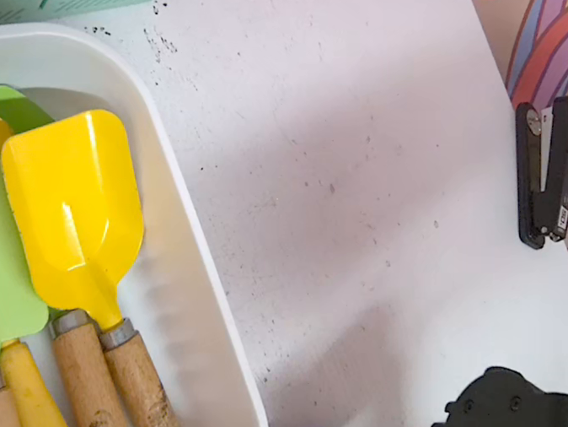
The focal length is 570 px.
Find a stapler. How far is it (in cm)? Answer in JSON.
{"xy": [547, 130], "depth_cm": 61.6}
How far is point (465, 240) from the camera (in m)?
0.53
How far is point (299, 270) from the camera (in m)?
0.40
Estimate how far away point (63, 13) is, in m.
0.33
